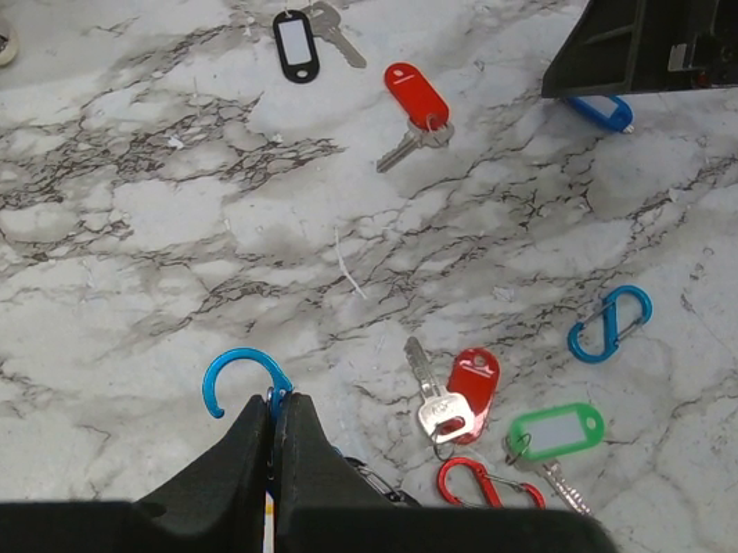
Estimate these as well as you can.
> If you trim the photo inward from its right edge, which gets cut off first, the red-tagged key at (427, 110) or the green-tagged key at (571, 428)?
the green-tagged key
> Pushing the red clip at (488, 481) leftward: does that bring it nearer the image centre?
yes
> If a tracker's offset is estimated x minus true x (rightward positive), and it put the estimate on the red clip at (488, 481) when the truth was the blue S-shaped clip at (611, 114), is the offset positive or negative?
negative
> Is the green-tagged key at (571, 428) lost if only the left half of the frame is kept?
yes
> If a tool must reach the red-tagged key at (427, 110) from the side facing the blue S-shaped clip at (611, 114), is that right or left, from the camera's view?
right
